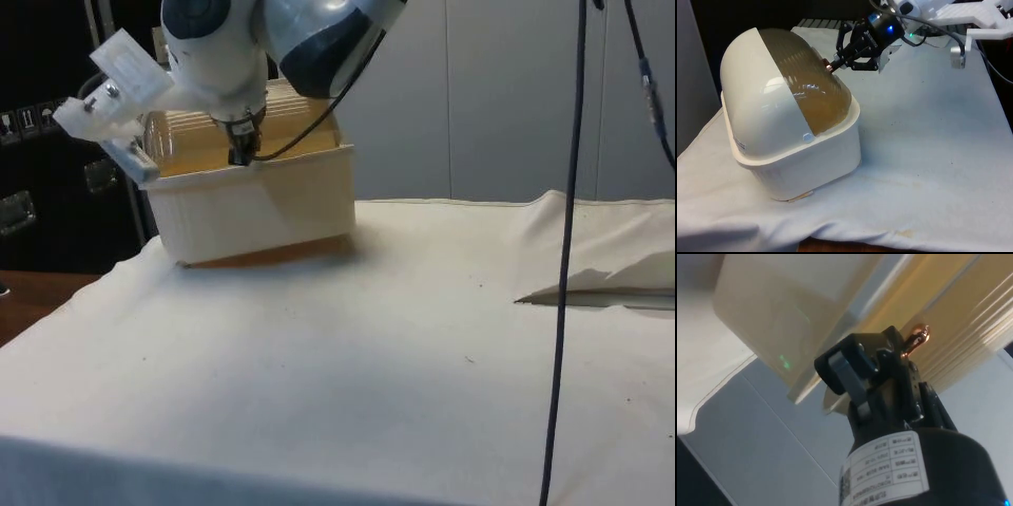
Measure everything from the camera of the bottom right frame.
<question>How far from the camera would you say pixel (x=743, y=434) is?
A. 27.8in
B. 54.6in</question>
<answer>B</answer>
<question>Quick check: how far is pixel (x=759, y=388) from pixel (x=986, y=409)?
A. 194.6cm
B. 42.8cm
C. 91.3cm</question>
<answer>C</answer>
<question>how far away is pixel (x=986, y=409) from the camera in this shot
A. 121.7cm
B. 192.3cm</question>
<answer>A</answer>
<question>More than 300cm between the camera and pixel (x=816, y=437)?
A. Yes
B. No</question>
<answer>B</answer>
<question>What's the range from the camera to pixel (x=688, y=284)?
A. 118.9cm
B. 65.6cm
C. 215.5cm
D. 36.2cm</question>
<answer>D</answer>
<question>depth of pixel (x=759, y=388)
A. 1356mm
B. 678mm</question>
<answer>A</answer>
